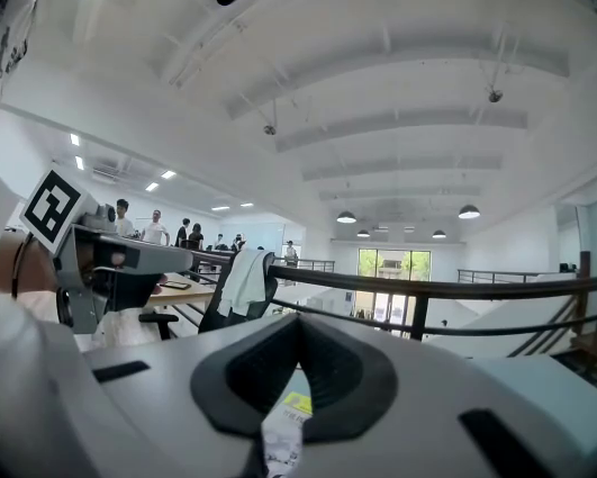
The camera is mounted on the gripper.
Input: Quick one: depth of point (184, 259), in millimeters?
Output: About 165 mm
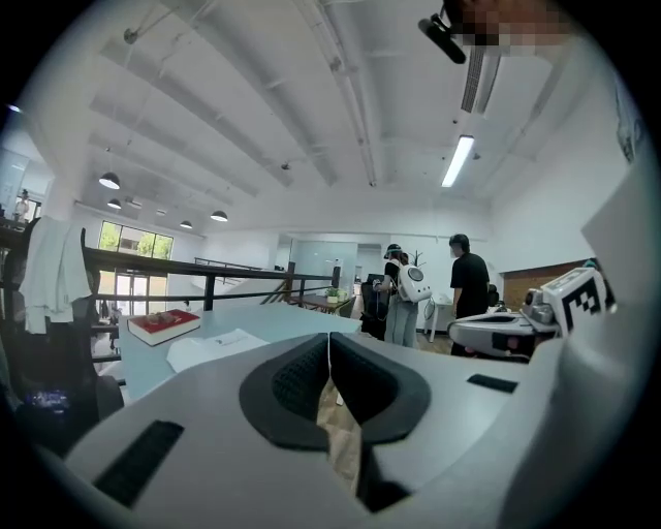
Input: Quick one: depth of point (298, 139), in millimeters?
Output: About 2632 mm
